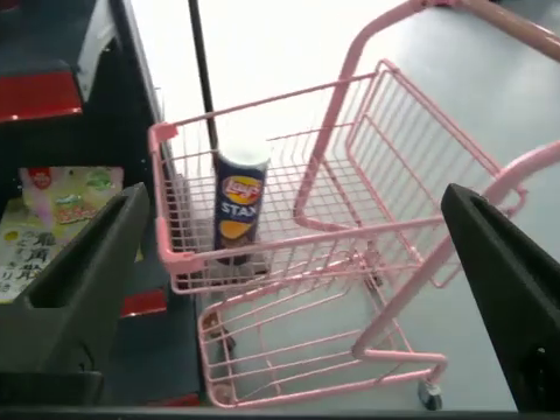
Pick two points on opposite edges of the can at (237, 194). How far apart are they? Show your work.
True span ≈ 6.2 cm
Opposite edges: (216, 194), (263, 195)
Span in pixels = √((263 − 216)² + (195 − 194)²) = 47 px
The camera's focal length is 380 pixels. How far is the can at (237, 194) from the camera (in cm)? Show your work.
Depth = focal length × true span / span in pixels = 380 × 6.2 / 47 = 50.1 cm
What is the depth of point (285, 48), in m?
2.594
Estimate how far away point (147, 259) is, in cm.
72.7
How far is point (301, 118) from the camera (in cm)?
212.3
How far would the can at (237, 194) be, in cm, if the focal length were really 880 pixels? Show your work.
Depth = focal length × true span / span in pixels = 880 × 6.2 / 47 = 116.1 cm
